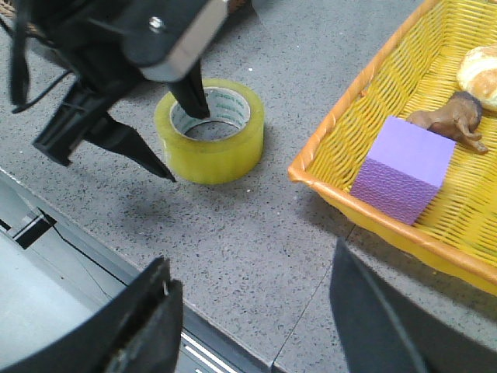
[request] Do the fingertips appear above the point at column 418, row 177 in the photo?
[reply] No.
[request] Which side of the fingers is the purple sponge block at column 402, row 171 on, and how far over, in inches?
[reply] From here, 5 in to the right.
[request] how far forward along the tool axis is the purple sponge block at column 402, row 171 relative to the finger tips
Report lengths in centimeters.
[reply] Approximately 19 cm.
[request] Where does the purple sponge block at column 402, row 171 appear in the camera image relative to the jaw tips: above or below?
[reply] In the camera image, the purple sponge block at column 402, row 171 is above the jaw tips.
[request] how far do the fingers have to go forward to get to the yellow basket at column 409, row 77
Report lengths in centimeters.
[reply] Estimated 37 cm.
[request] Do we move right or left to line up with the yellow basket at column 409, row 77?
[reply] Should be right.
